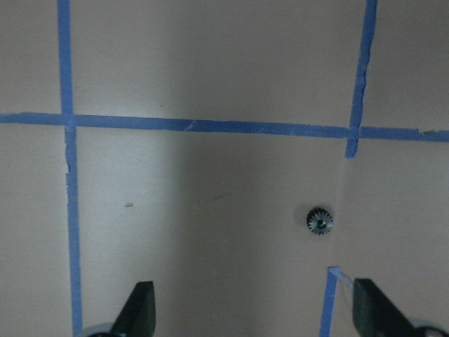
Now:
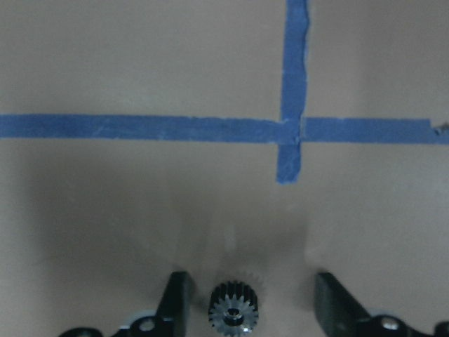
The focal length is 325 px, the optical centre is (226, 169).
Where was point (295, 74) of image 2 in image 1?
[358, 106]
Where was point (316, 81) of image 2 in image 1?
[367, 110]
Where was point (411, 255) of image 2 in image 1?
[408, 196]
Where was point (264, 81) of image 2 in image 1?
[343, 109]
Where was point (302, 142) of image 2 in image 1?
[359, 138]
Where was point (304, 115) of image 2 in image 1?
[360, 125]
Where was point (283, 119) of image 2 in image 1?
[351, 126]
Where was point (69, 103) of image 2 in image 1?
[249, 116]
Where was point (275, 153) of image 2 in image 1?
[345, 143]
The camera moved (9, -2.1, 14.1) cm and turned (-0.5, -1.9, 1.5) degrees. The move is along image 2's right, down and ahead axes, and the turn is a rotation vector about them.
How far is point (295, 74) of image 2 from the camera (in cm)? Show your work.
In image 1: (358, 106)
Lens distortion: small
Corrected for the turn = (358, 106) rotated by (0.5, 1.9, -1.5) degrees = (369, 99)
Shift in x = 369 − 295 = 74 px
Pixels from centre = 369 − 226 = 143 px
Depth = (focal length × move right − pixels from centre × move ahead) ÷ shift = (325 × 9 − 143 × 14.1) ÷ 74 = (2925 − 2016.3) ÷ 74 = 908.7 ÷ 74 = 12.3 cm
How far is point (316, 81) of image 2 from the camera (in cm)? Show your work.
In image 1: (367, 110)
Lens distortion: small
Corrected for the turn = (367, 110) rotated by (0.5, 1.9, -1.5) degrees = (379, 102)
Shift in x = 379 − 316 = 63 px
Pixels from centre = 379 − 226 = 153 px
Depth = (focal length × move right − pixels from centre × move ahead) ÷ shift = (325 × 9 − 153 × 14.1) ÷ 63 = (2925 − 2157.3) ÷ 63 = 767.7 ÷ 63 = 12.2 cm
